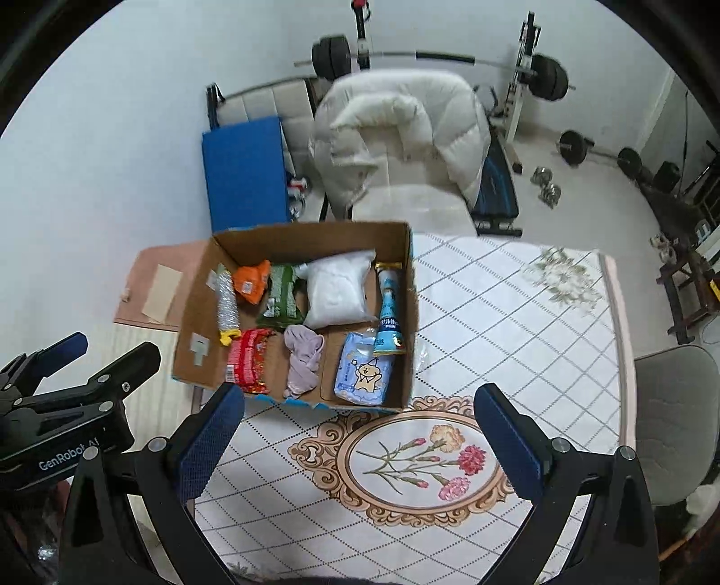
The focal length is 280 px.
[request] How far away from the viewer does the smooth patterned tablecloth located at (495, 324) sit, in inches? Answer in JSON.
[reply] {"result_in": 15.9}
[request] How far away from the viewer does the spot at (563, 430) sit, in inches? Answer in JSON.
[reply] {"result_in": 12.5}
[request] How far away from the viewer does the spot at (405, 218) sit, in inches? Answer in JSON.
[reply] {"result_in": 34.1}
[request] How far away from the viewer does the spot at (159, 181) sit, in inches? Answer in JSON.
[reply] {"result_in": 23.7}
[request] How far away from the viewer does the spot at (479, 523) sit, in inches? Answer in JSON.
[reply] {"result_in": 11.3}
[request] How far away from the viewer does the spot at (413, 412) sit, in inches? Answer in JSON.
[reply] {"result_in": 14.6}
